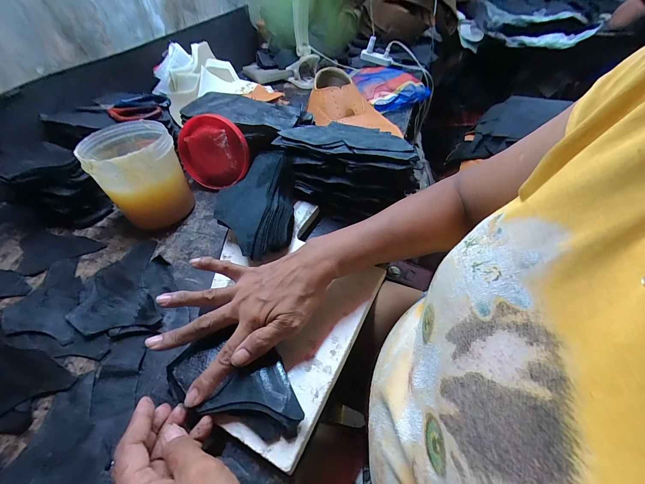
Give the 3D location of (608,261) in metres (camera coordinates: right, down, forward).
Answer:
(0.139, 0.009, 0.139)

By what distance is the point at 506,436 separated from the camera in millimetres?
132

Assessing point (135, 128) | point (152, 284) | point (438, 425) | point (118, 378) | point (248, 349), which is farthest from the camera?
point (135, 128)

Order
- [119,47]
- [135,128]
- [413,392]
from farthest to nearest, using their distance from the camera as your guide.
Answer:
[119,47]
[135,128]
[413,392]

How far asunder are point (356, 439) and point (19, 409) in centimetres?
35.6

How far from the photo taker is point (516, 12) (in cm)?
113.9

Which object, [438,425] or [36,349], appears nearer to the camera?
[438,425]

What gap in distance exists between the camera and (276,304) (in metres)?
0.27

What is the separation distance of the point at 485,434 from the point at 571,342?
6.0cm

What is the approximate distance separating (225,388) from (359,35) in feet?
3.58

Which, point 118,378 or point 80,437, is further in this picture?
point 118,378

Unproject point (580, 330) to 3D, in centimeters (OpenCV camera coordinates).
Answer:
(12.0, 4.1, 13.3)

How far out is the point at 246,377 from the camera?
0.846 ft

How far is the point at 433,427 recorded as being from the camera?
175 millimetres

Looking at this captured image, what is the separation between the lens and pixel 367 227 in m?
0.32

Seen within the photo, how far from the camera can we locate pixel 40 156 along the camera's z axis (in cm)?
45.0

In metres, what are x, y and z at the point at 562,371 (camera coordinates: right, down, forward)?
(0.111, 0.060, 0.132)

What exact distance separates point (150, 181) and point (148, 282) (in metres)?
0.14

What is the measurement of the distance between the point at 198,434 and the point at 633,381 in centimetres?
27.6

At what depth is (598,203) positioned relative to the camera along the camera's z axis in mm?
148

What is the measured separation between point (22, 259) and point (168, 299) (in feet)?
1.12

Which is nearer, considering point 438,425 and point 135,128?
point 438,425

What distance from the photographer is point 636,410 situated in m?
0.11
